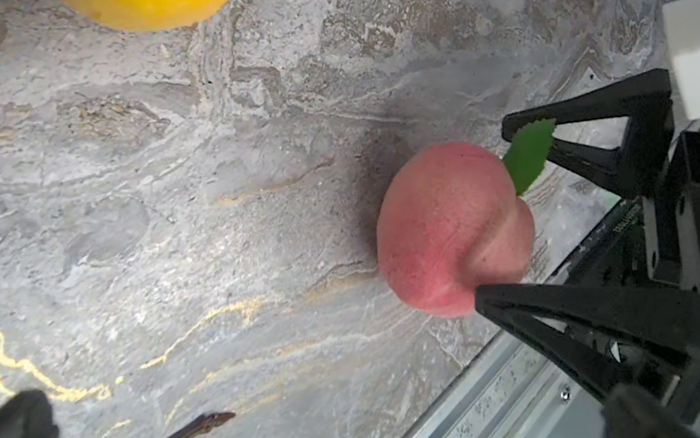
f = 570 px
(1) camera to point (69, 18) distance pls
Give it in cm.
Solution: 19 centimetres
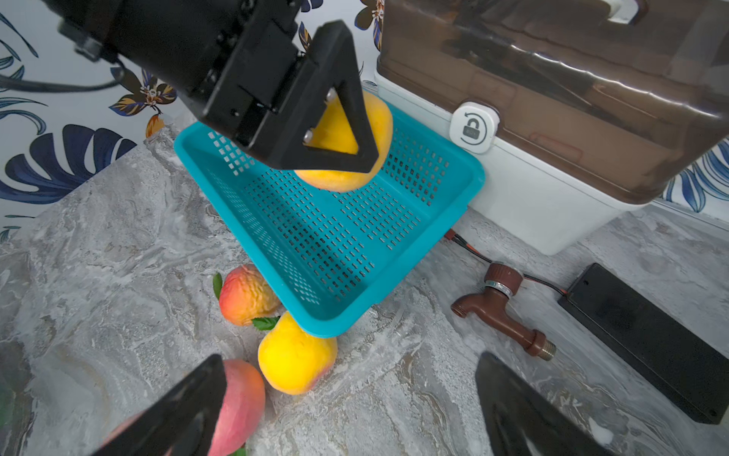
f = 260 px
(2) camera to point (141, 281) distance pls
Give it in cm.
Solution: 37 centimetres
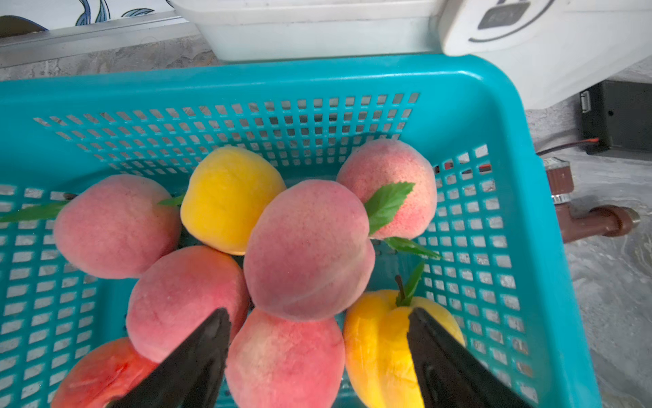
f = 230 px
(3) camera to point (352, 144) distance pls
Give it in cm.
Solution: 19 centimetres
